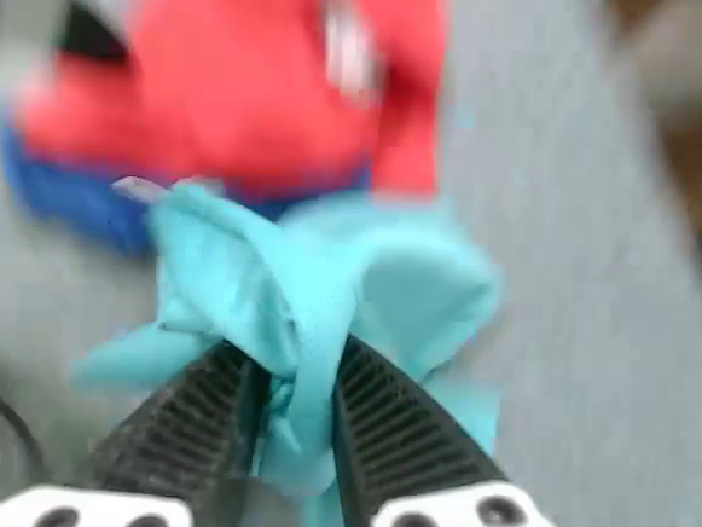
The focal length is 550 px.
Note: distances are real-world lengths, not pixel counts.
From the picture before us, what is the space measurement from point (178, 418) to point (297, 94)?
0.277 meters

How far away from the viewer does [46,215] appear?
13.07 inches

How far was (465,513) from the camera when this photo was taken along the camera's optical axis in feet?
0.247

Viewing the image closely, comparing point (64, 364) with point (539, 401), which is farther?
point (539, 401)

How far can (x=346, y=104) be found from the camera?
0.351 metres

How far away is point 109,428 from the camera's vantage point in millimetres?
314

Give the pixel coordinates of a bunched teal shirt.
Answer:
[303, 300]

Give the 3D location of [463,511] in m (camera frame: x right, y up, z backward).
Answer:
(0.015, -0.034, -0.076)

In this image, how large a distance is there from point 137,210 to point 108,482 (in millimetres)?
267

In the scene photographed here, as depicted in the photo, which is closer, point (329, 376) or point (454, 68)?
point (329, 376)

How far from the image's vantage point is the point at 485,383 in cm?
38.7

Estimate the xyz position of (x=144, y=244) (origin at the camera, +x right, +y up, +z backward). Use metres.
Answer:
(-0.126, 0.011, -0.331)

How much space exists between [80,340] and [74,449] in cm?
6.1

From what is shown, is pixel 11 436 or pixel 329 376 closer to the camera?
pixel 329 376

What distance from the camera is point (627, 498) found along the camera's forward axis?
395 millimetres

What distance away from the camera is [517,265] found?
420 mm

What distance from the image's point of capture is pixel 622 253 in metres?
0.449

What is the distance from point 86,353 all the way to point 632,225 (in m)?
0.418
